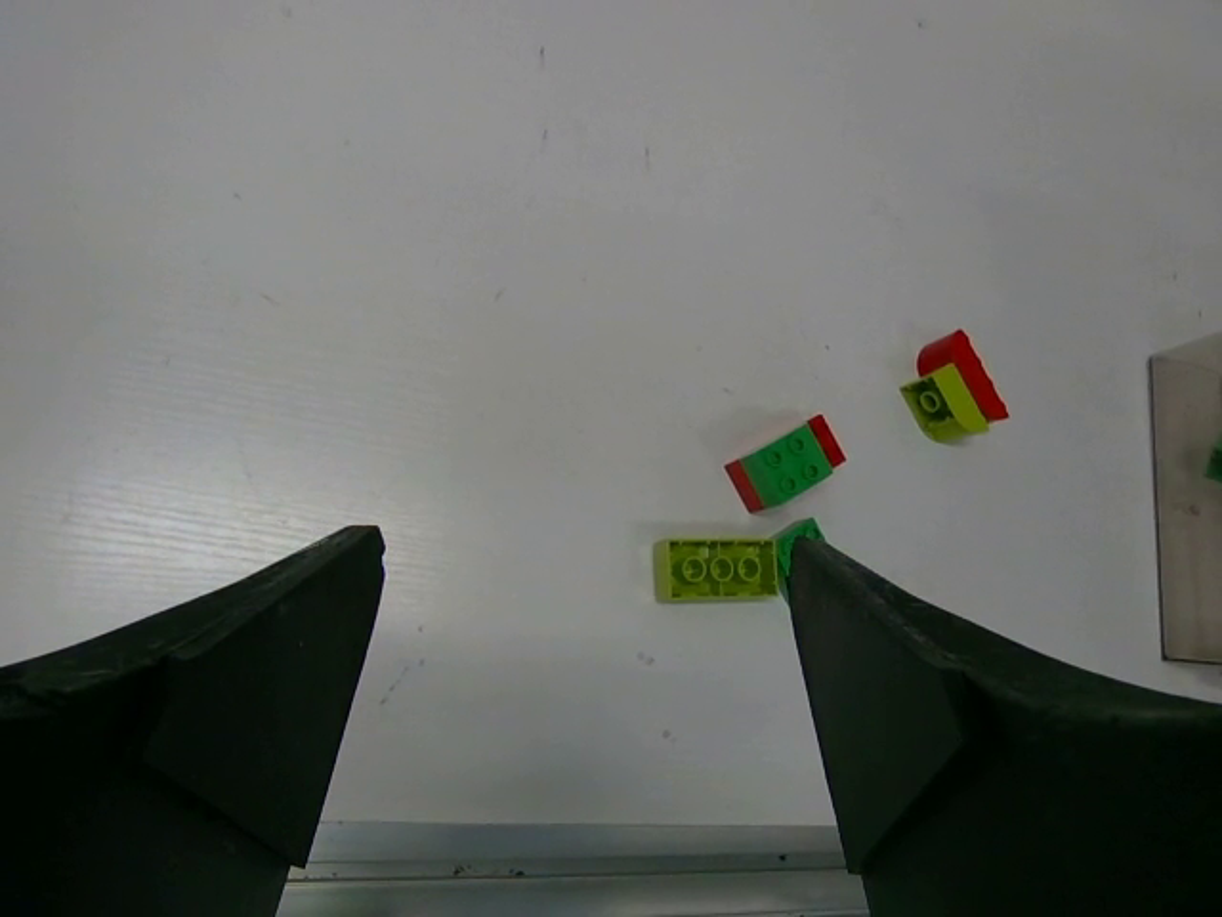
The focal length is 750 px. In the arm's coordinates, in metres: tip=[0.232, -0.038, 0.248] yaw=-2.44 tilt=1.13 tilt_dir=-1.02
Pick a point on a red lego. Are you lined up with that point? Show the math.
Red lego: at (948, 352)
Spot straight below the gripper: (454, 602)
Error right in the image ≈ 0.289 m
Error up in the image ≈ 0.156 m
Image right, in the arm's axes = (cos(yaw), sin(yaw)) = (cos(-2.44), sin(-2.44)) = (-0.764, -0.645)
Image up, in the arm's axes = (-sin(yaw), cos(yaw)) = (0.645, -0.764)
Move = error right * image right + error up * image up = 0.289 * (-0.764, -0.645) + 0.156 * (0.645, -0.764) = (-0.120, -0.306) m
Goal = tip + move = (0.232, -0.038) + (-0.120, -0.306) = (0.112, -0.344) m
Length of the move = sqrt((-0.120)^2 + (-0.306)^2) = 0.329 m
Lined up (within 0.02 m)? 0.329 >= 0.02, so no
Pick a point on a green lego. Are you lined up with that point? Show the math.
Green lego: at (694, 568)
Spot straight below the gripper: (454, 602)
Error right in the image ≈ 0.123 m
Error up in the image ≈ 0.020 m
Image right, in the arm's axes = (cos(yaw), sin(yaw)) = (cos(-2.44), sin(-2.44)) = (-0.764, -0.645)
Image up, in the arm's axes = (-sin(yaw), cos(yaw)) = (0.645, -0.764)
Move = error right * image right + error up * image up = 0.123 * (-0.764, -0.645) + 0.020 * (0.645, -0.764) = (-0.081, -0.095) m
Goal = tip + move = (0.232, -0.038) + (-0.081, -0.095) = (0.151, -0.133) m
Length of the move = sqrt((-0.081)^2 + (-0.095)^2) = 0.125 m
Lined up (within 0.02 m)? 0.125 >= 0.02, so no
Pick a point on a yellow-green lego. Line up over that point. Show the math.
Yellow-green lego: at (940, 400)
Spot straight below the gripper: (454, 602)
Error right in the image ≈ 0.283 m
Error up in the image ≈ 0.126 m
Image right, in the arm's axes = (cos(yaw), sin(yaw)) = (cos(-2.44), sin(-2.44)) = (-0.764, -0.645)
Image up, in the arm's axes = (-sin(yaw), cos(yaw)) = (0.645, -0.764)
Move = error right * image right + error up * image up = 0.283 * (-0.764, -0.645) + 0.126 * (0.645, -0.764) = (-0.135, -0.279) m
Goal = tip + move = (0.232, -0.038) + (-0.135, -0.279) = (0.097, -0.317) m
Length of the move = sqrt((-0.135)^2 + (-0.279)^2) = 0.310 m
Lined up before moving (within 0.02 m)? 0.310 >= 0.02, so no
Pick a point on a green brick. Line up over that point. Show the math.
Green brick: at (791, 463)
Spot straight below the gripper: (454, 602)
Error right in the image ≈ 0.168 m
Error up in the image ≈ 0.074 m
Image right, in the arm's axes = (cos(yaw), sin(yaw)) = (cos(-2.44), sin(-2.44)) = (-0.764, -0.645)
Image up, in the arm's axes = (-sin(yaw), cos(yaw)) = (0.645, -0.764)
Move = error right * image right + error up * image up = 0.168 * (-0.764, -0.645) + 0.074 * (0.645, -0.764) = (-0.081, -0.165) m
Goal = tip + move = (0.232, -0.038) + (-0.081, -0.165) = (0.151, -0.203) m
Length of the move = sqrt((-0.081)^2 + (-0.165)^2) = 0.184 m
Lined up before moving (within 0.02 m)? 0.184 >= 0.02, so no
